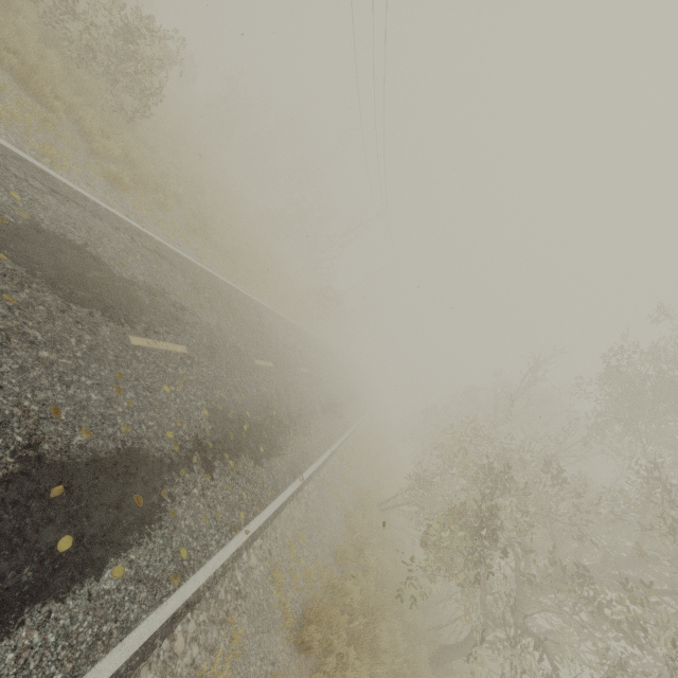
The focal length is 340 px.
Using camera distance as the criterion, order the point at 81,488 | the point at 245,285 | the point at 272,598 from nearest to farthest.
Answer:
the point at 81,488 → the point at 272,598 → the point at 245,285

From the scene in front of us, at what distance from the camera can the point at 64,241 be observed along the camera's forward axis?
5.35m

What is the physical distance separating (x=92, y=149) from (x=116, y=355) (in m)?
6.53

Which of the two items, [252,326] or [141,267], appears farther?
[252,326]

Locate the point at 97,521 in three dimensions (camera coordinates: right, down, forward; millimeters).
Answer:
(-2534, 1921, 3564)

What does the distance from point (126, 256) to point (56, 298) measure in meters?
2.58

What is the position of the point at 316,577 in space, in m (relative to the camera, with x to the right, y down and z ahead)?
(-0.50, 5.29, 7.50)

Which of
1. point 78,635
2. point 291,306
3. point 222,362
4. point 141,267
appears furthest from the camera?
point 291,306

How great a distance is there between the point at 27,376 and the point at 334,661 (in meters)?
6.80

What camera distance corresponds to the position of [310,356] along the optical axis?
758 inches

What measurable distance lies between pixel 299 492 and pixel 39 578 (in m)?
6.50

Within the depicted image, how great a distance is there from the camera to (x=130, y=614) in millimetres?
3432

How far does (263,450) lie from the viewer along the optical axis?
25.7 ft

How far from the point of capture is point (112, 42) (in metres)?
9.62

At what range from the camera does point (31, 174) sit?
5.59m

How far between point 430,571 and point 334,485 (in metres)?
3.87

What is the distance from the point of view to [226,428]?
6832mm

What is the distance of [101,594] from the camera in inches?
128

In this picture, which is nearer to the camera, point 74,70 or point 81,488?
point 81,488

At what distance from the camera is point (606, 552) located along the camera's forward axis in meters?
11.4

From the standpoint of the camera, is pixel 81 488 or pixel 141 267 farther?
pixel 141 267
